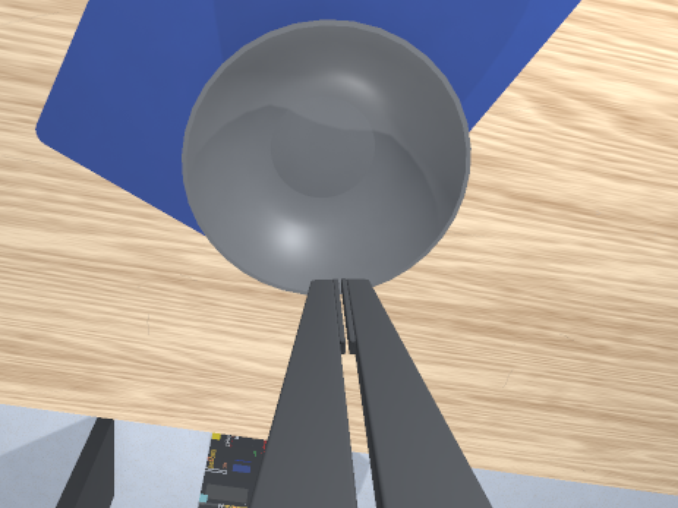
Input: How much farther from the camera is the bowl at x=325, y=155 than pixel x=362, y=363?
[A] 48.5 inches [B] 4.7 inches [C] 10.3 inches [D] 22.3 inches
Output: [C]
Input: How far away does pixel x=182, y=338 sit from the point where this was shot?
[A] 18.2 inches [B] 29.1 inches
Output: [A]
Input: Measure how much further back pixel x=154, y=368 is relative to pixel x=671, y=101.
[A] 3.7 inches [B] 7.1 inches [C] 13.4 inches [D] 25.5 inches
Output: [A]
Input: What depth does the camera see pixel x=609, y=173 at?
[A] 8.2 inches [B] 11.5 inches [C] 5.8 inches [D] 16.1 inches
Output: [D]
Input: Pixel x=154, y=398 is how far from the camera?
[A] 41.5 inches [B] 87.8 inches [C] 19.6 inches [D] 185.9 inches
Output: [C]
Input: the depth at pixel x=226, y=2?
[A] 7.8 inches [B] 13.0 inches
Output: [B]
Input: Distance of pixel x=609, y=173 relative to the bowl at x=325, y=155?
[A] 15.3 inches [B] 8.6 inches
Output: [B]
